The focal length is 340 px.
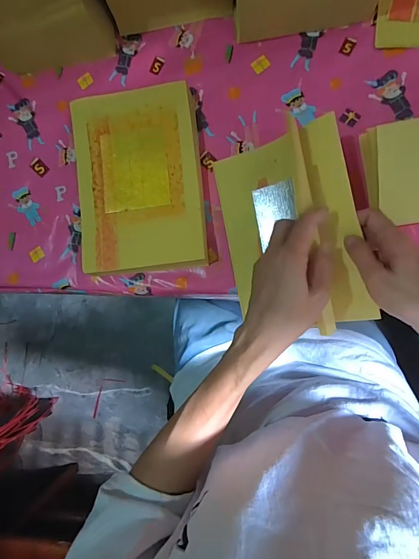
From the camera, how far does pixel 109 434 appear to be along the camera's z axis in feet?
4.064

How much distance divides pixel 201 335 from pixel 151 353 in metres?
0.679

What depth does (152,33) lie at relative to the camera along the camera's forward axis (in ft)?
1.522

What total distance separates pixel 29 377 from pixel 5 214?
3.310ft

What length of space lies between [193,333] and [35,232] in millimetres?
305

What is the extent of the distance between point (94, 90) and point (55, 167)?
4.79 inches

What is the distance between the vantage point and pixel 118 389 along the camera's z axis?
123.4 cm

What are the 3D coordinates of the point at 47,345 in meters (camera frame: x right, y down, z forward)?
(-0.618, 0.253, 1.282)

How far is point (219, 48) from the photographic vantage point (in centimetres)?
44.5

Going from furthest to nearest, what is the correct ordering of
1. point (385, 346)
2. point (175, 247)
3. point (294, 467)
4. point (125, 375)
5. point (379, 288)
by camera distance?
point (125, 375) → point (385, 346) → point (175, 247) → point (379, 288) → point (294, 467)

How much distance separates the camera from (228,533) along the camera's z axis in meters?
0.215

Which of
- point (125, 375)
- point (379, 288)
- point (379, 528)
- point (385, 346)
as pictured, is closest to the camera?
point (379, 528)

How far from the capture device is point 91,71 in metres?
0.474

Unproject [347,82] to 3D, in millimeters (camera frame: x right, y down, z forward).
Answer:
(172, -244, 417)

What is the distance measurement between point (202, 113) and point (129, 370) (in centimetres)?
100.6

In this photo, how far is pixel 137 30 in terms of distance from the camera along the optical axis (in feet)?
1.518

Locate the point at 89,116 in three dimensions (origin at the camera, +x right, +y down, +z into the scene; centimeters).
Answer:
(-15.9, -21.5, 44.2)

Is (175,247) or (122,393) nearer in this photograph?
(175,247)

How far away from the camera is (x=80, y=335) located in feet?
4.077

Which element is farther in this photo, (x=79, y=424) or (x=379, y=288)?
(x=79, y=424)

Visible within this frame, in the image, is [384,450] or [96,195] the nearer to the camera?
[384,450]

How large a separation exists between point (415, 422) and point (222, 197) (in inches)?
14.92

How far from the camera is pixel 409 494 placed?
21.9cm
